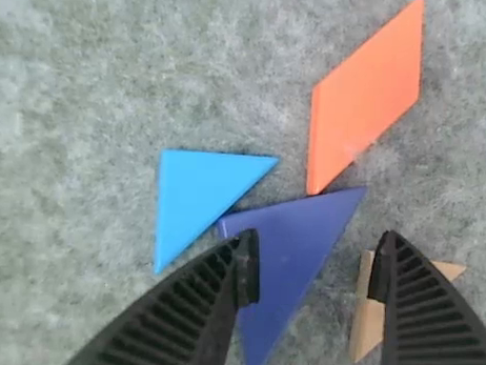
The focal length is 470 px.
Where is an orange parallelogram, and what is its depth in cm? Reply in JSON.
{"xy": [365, 96], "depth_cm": 15.3}
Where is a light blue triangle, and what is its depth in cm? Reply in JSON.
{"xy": [191, 195], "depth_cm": 13.6}
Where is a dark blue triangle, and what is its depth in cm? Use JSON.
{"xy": [286, 258], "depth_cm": 14.3}
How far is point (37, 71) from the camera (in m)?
0.133
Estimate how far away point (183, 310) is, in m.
0.099
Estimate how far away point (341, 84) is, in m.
0.152
